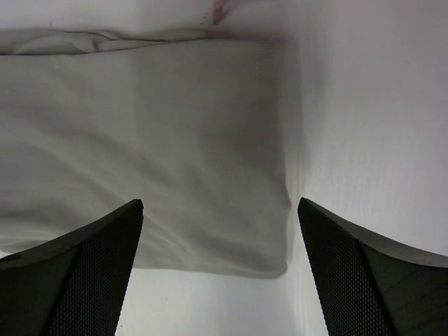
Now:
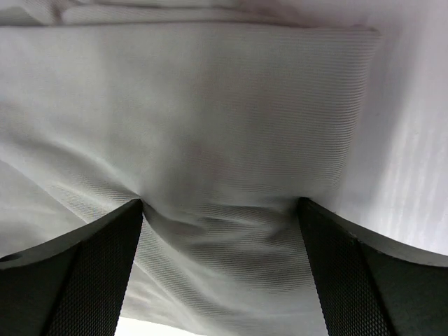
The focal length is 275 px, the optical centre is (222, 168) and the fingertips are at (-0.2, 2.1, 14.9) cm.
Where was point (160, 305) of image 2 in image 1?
[166, 249]
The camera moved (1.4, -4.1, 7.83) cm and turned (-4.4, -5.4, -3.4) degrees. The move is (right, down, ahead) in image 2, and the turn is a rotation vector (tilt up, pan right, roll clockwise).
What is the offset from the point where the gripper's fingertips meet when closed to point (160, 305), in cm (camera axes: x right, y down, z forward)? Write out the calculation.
In image 1: (166, 249)
Lens distortion: small
Without the rotation = (166, 249) rotated by (4.4, 5.4, 3.4) degrees = (189, 223)
Parallax in y = 223 - 305 = -82 px
Pixels from centre = 223 - 168 = 55 px
Depth = (focal length * move down - pixels from centre * move ahead) / parallax = (275 * (-4.1) - 55 * 7.83) / (-82) = (-1127.5 - 430.65) / (-82) = -1558.15 / (-82) = 19.0 cm
Right of the camera = (x - centre x) * depth / focal length = (160 - 222) * 19.0 / 275 = -4.3 cm
Down from the camera = (y - centre y) * depth / focal length = (305 - 168) * 19.0 / 275 = 9.5 cm
Offset = (right, down, depth) - fingertips = (-4.3, 9.5, 19.0) - (-0.2, 2.1, 14.9) = (-4.1, 7.4, 4.1) cm
Would closing now pinch that exact spot? no
